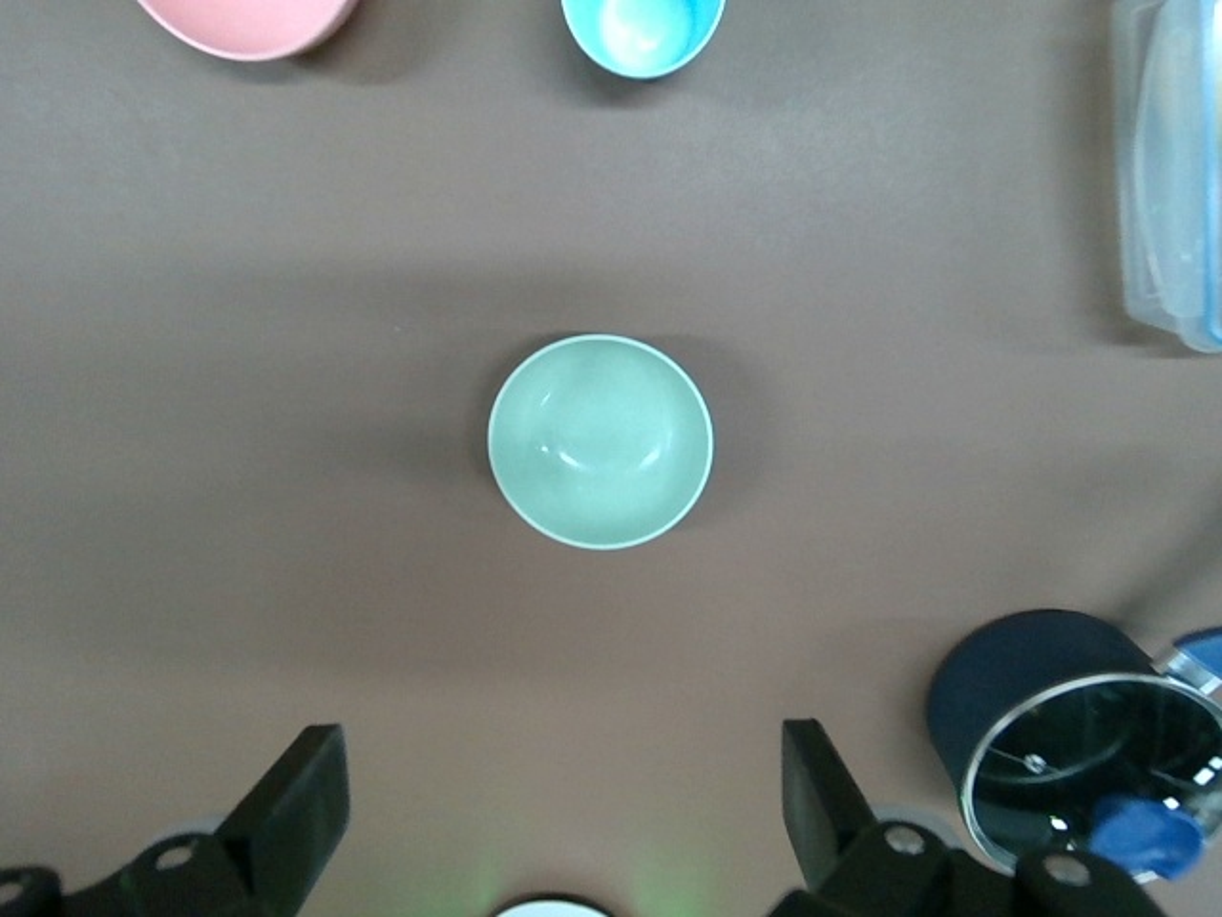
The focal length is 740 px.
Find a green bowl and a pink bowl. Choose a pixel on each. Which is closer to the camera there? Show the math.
Green bowl: at (600, 428), depth ≈ 49.0 cm
Pink bowl: at (239, 29), depth ≈ 41.0 cm
Depths: 41.0 < 49.0
Answer: pink bowl
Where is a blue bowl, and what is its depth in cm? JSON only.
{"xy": [642, 39], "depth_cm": 41.6}
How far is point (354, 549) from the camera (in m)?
0.537
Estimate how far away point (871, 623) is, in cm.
53.4
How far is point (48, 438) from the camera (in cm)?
52.1
